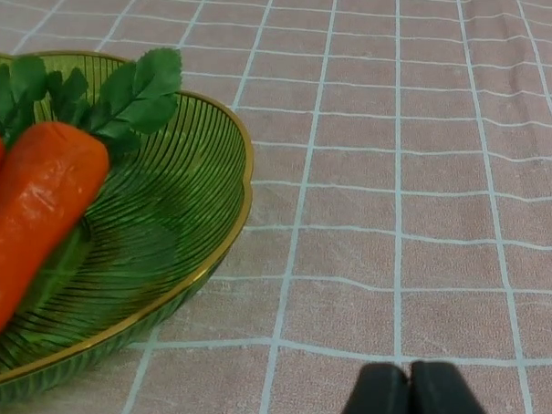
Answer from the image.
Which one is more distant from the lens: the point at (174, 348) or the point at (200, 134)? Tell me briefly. It's the point at (200, 134).
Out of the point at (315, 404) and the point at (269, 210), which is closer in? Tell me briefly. The point at (315, 404) is in front.
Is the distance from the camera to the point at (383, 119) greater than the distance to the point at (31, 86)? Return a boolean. true
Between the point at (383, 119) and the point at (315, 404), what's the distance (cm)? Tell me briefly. 22.3cm or so.
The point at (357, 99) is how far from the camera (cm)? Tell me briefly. The camera is 49.9cm from the point at (357, 99).
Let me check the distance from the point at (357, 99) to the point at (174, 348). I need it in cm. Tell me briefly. Around 22.7cm, point to point.
